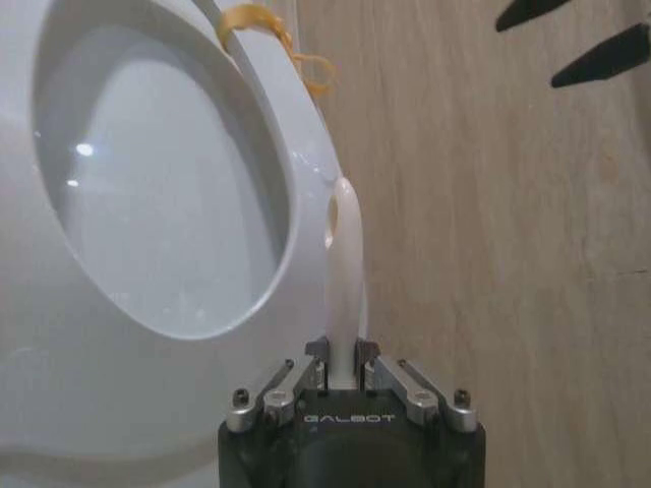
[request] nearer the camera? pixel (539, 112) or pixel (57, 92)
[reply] pixel (57, 92)
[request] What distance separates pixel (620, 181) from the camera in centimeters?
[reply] around 46.4 cm
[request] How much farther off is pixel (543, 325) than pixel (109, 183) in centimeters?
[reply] around 23.0 cm
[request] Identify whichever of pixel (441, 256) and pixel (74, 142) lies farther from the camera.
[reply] pixel (441, 256)
